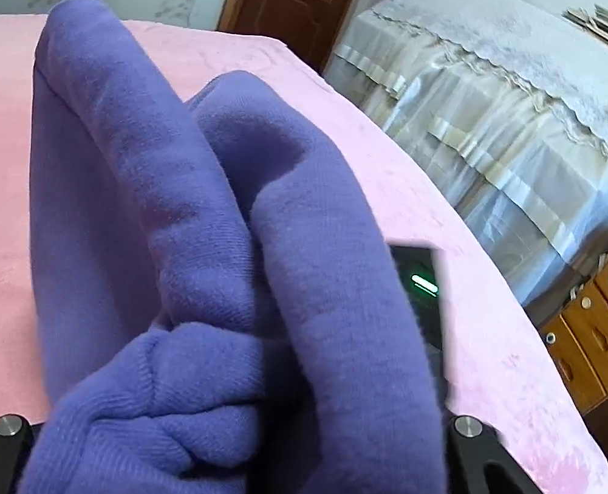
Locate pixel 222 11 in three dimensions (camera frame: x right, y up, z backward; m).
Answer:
(-0.400, 1.305, -1.735)

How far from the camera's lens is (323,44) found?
9.061 ft

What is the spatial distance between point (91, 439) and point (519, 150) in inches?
49.05

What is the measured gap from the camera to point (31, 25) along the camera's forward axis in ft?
2.514

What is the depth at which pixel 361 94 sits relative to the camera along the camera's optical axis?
1.660 metres

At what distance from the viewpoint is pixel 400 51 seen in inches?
56.58

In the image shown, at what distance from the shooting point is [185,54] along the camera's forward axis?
2.898 feet

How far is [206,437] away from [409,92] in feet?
4.943

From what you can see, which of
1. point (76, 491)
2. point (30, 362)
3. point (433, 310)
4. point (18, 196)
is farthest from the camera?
point (18, 196)

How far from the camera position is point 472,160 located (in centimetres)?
114.2

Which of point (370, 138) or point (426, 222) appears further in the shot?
point (370, 138)

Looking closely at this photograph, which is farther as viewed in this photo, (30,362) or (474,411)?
(474,411)

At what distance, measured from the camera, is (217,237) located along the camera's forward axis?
0.081 meters

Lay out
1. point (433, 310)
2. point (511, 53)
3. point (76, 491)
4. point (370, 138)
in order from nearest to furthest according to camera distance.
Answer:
point (76, 491) → point (433, 310) → point (370, 138) → point (511, 53)

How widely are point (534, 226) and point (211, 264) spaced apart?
1180mm

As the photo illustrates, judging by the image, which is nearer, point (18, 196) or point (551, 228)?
point (18, 196)

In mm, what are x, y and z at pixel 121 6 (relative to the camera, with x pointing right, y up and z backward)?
(-898, 1268, -1484)

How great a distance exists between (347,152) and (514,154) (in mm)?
676

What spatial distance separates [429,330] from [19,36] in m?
1.157

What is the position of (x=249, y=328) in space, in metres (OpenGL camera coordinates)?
(-0.011, -0.018, -0.079)

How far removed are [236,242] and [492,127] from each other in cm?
126.3

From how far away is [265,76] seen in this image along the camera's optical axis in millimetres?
931

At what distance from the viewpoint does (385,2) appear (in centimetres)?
162.0
